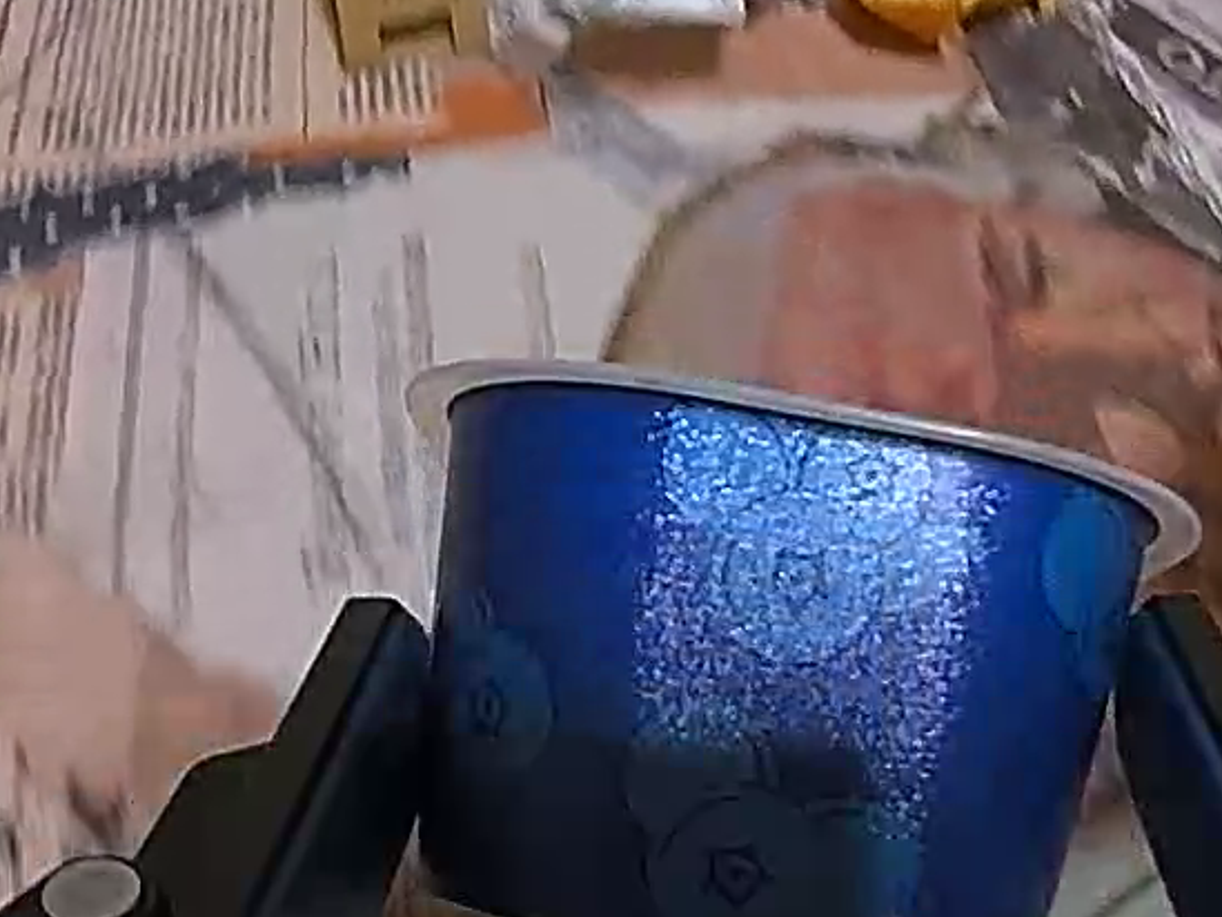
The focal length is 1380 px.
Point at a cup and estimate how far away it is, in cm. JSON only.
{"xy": [775, 668], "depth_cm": 9.5}
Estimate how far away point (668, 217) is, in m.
0.318
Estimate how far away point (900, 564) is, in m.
0.097
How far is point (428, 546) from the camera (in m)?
0.252
